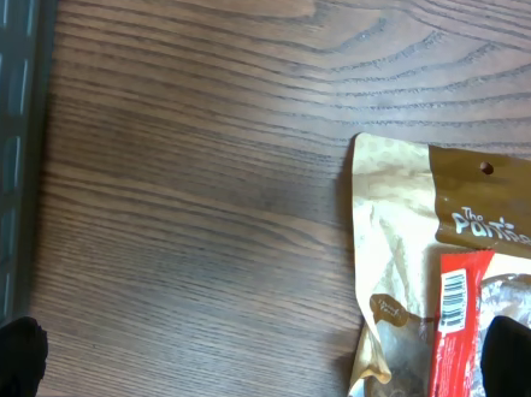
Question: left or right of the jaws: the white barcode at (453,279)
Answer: right

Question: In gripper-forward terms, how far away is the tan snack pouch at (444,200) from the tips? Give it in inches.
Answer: about 4.8 inches

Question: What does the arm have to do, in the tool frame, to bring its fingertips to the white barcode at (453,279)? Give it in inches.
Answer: 4.1 inches to the right; 2.1 inches down; 3.7 inches forward

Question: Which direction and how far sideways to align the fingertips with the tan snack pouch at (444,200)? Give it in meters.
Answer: 0.105 meters to the right

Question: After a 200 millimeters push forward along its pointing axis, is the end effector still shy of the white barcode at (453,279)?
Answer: no

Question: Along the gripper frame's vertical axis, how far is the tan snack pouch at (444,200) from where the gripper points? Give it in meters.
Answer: 0.021 meters down

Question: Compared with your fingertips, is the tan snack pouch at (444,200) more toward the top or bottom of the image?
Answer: top

